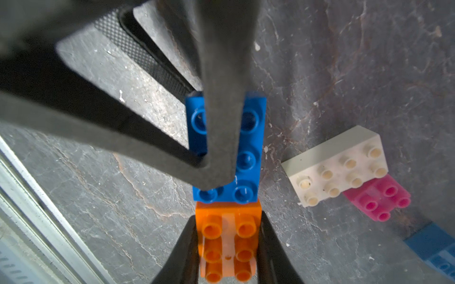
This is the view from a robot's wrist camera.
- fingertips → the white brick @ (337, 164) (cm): 8.9
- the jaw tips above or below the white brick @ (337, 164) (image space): below
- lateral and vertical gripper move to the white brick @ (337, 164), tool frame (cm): 8.1 to the right; 2.0 up
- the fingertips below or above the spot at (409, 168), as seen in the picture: below
